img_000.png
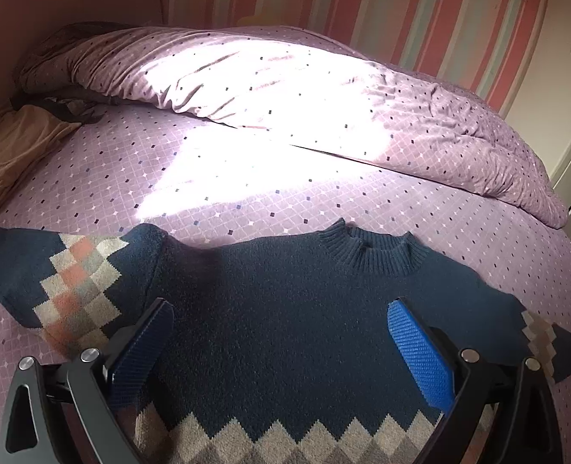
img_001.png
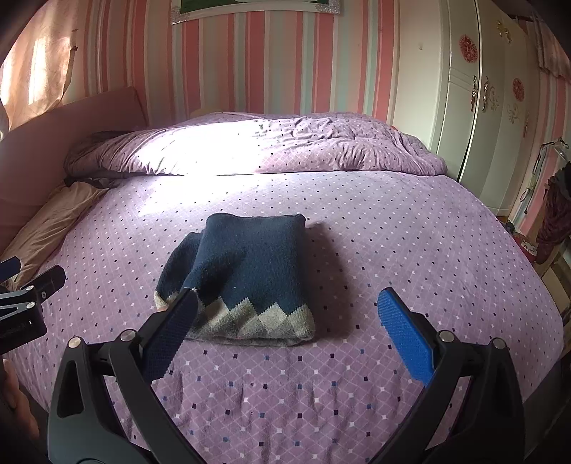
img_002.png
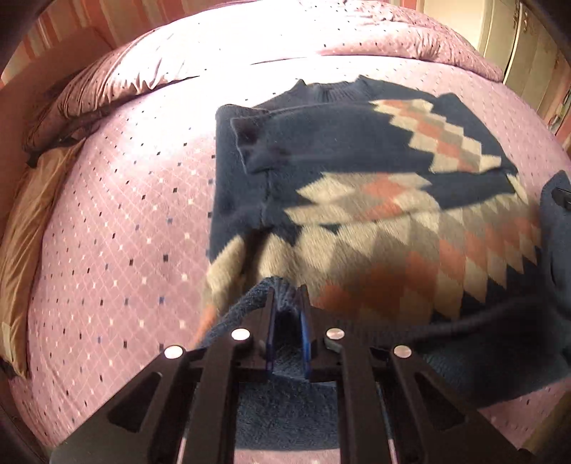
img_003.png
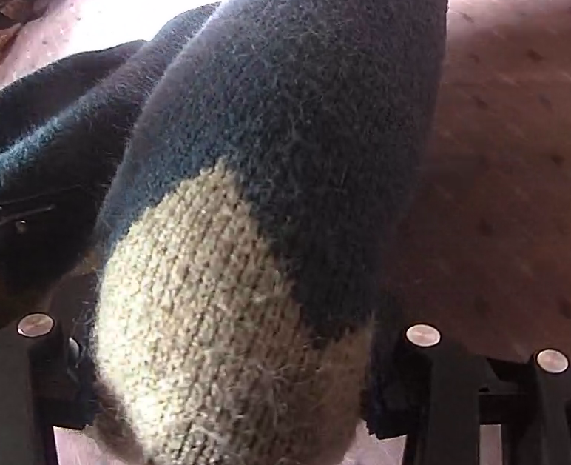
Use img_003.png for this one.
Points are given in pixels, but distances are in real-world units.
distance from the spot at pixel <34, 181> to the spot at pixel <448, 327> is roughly 22.1 cm
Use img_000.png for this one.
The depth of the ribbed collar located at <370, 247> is 38.7 cm.
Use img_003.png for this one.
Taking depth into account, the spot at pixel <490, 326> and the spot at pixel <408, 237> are 7.6 cm apart.
